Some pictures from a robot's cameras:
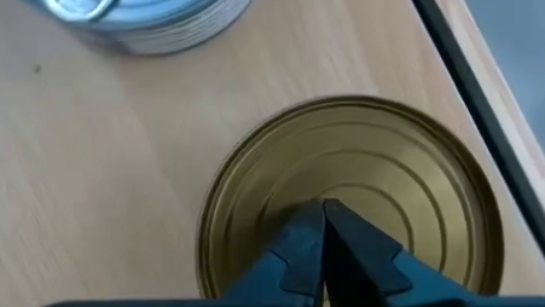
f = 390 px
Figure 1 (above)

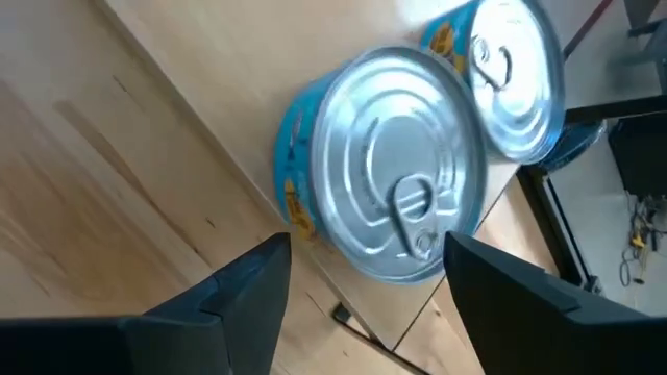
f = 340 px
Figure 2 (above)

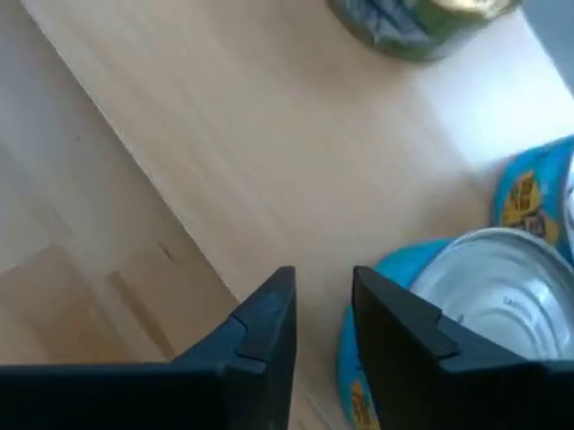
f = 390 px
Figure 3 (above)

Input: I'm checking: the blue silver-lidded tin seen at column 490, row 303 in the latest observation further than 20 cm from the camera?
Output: Nope.
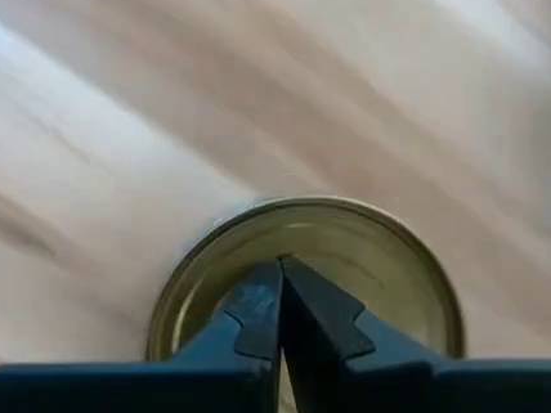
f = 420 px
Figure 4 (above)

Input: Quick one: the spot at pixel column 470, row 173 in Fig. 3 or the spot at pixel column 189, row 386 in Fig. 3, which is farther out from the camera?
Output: spot at pixel column 470, row 173 in Fig. 3
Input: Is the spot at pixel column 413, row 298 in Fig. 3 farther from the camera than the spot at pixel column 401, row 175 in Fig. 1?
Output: Nope.
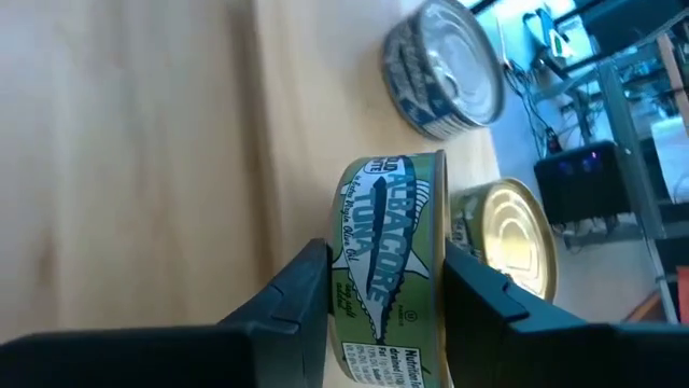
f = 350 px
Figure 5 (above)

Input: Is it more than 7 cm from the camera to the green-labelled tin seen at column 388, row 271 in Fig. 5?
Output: Yep.
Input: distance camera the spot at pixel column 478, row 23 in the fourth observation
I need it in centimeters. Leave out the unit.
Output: 13.4
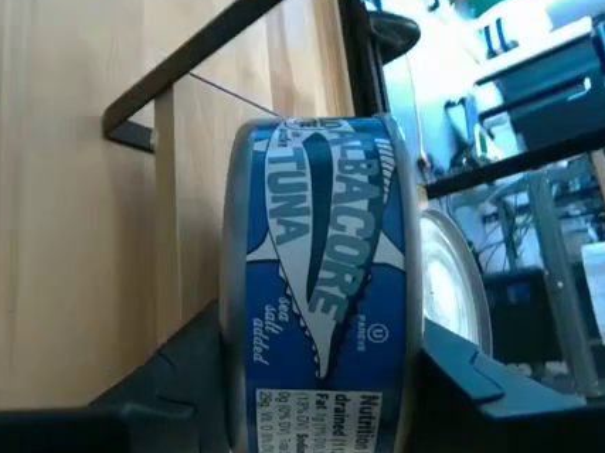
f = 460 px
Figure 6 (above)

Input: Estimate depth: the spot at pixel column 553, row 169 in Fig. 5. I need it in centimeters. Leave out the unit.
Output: 239.2
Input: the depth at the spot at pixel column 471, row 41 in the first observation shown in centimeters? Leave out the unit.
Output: 14.6
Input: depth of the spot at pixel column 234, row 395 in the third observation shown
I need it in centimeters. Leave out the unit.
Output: 3.8
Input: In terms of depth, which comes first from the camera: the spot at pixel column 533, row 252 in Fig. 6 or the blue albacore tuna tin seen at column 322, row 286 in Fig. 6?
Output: blue albacore tuna tin seen at column 322, row 286 in Fig. 6
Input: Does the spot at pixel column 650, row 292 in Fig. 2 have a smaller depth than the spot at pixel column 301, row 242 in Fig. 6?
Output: Nope.
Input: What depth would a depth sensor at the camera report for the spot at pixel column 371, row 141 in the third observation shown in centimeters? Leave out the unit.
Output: 14.9
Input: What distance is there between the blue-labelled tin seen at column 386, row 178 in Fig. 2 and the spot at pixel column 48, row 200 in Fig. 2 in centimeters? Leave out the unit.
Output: 12.7
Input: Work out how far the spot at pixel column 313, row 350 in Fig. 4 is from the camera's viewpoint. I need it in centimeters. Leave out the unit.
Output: 7.3
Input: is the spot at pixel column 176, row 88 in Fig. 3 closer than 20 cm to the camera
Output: Yep.
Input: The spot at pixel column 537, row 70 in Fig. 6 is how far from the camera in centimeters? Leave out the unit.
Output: 365.1
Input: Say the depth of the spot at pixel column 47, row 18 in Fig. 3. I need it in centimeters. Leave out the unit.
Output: 11.7
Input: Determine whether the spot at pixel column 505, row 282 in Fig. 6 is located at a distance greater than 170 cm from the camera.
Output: Yep.
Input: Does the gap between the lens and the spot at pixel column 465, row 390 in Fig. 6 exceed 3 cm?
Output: Yep.
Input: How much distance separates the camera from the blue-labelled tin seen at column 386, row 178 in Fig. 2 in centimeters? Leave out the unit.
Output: 12.1
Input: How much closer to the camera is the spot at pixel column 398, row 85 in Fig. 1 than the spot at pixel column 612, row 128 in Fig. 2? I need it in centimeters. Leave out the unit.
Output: 261.2
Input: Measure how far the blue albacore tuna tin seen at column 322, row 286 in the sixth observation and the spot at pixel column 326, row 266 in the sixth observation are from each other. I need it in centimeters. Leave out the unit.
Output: 0.3
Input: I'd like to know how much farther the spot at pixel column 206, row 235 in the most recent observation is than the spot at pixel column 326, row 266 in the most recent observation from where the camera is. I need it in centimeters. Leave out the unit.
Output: 6.8
